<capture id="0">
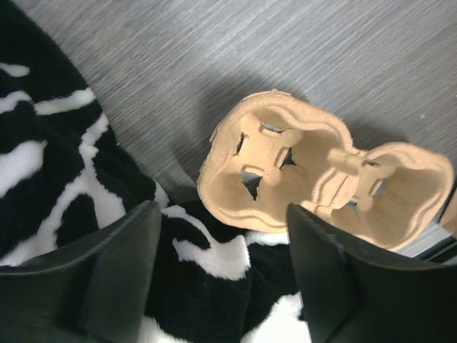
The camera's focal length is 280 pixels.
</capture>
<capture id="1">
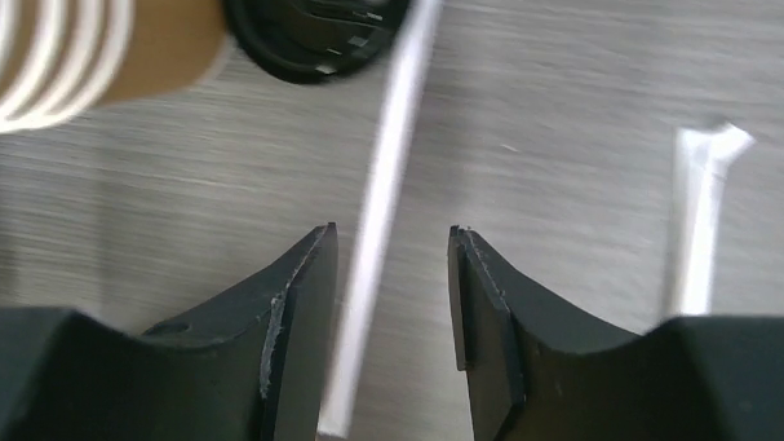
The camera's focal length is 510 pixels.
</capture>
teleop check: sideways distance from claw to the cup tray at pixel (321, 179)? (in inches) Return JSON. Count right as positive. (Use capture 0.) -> {"right_in": 2.9}
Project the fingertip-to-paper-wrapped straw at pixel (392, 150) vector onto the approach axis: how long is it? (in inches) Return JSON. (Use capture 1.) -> {"result_in": 3.2}
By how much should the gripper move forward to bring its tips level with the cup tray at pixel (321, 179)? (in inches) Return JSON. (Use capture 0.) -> {"result_in": 2.0}
